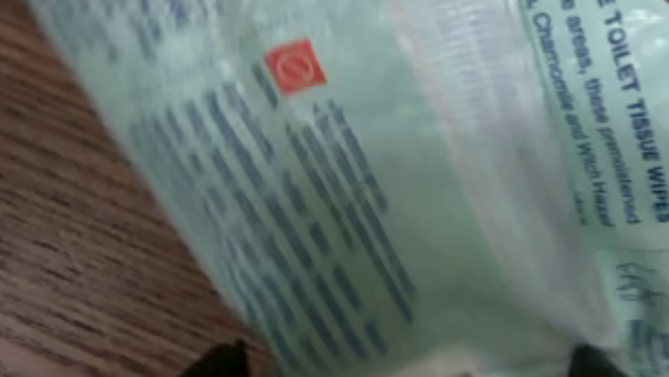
Determine whether pixel <600, 248> is located at a distance greater than 200 mm from the camera.
Answer: no
Compared with pixel <308, 68>, is pixel <125, 291> closer to the camera?
Answer: no
what depth is pixel <288, 267> at
Report lengths in mm. Roughly is fine. Digits only.
Answer: 98
Camera-to-pixel <1, 337> range? Report lengths in mm. Roughly is fine. Digits only.
Answer: 116
what is distance of pixel <464, 204> to the camera
Report lengths in mm. Roughly is fine. Digits only.
Answer: 88
Find the real distance, not the image one, between pixel <1, 337> and pixel <308, 68>. Report lengths in mm. Roughly is fine. Digits only.
Answer: 70
From where this photo was taken, how far away is pixel <547, 261>? Report lengths in mm. Roughly is fine. Digits only.
Answer: 90
